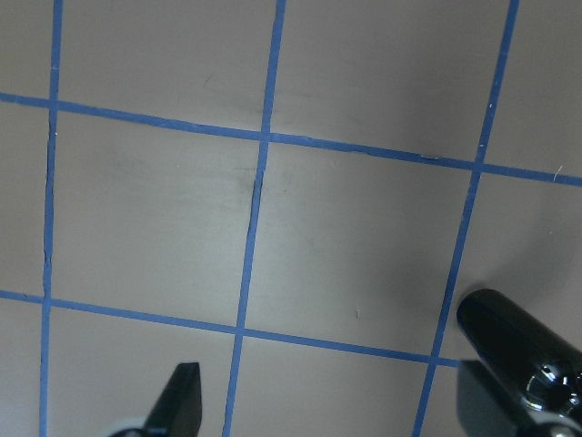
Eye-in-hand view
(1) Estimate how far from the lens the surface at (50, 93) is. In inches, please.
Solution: about 18.6 inches
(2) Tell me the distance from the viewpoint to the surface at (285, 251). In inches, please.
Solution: about 19.6 inches
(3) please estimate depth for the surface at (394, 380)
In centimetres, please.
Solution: about 52.3 centimetres
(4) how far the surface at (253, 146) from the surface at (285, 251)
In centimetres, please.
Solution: about 12.8 centimetres
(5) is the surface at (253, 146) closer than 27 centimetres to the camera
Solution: no
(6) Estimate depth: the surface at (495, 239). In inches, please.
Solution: about 19.1 inches
